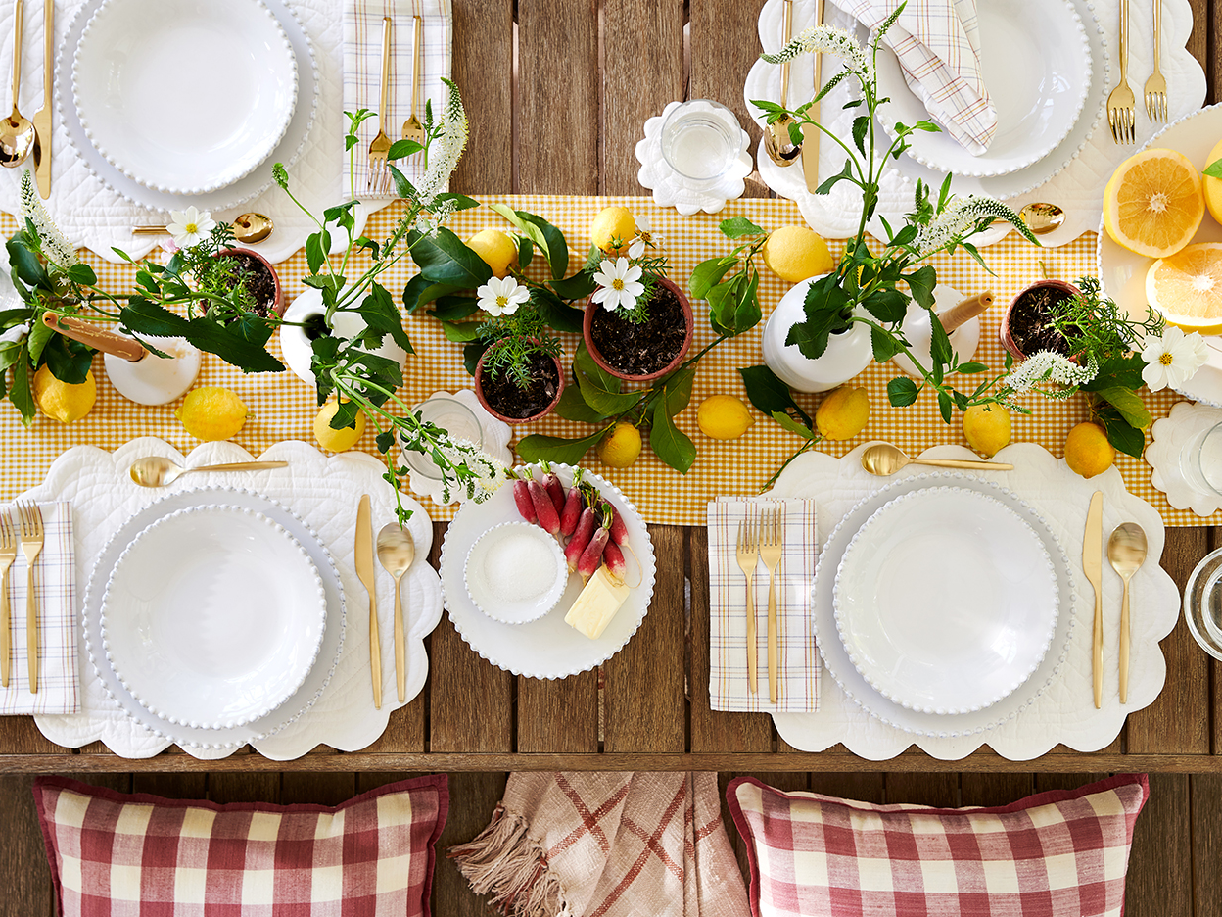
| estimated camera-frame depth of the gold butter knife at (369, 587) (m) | 1.042 |
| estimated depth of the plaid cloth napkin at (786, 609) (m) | 1.043 |
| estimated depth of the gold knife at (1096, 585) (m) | 1.044 |
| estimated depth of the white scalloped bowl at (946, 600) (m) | 1.035 |
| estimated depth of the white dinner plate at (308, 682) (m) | 1.024 |
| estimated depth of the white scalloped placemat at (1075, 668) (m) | 1.048 |
